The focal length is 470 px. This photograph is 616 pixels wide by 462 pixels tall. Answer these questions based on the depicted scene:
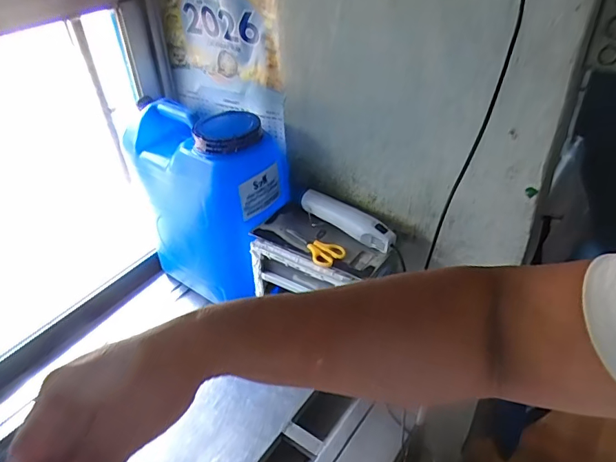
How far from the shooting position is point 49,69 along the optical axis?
143.8cm

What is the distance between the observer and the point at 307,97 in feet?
2.74

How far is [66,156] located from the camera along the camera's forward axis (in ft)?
5.33

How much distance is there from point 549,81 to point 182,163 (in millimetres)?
605

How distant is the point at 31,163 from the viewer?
5.326 feet

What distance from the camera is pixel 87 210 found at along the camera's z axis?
5.787 ft

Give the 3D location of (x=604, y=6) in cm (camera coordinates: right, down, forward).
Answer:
(34.3, -26.0, 54.7)

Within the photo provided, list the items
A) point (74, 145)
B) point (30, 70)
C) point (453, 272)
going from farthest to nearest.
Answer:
point (74, 145) → point (30, 70) → point (453, 272)

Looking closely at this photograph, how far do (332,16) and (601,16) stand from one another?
0.37 meters

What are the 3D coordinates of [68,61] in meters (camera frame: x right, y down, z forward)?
(-0.717, -0.508, 1.414)

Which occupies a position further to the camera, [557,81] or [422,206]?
[422,206]

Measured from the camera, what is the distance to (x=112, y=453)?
0.842 feet

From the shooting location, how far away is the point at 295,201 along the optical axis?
3.143 ft

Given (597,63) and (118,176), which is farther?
(118,176)

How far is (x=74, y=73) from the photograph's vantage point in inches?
56.74

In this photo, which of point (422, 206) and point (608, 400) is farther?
point (422, 206)

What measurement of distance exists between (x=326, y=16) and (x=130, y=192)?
3.954 feet

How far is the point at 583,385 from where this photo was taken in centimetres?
28.1

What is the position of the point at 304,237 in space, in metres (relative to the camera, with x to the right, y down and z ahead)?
(-0.006, 0.012, 0.874)

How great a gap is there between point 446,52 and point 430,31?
40 millimetres

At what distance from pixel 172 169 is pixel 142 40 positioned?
31.1cm

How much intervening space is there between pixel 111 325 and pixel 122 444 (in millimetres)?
976

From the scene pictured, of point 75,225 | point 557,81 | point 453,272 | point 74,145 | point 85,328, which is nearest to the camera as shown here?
point 453,272
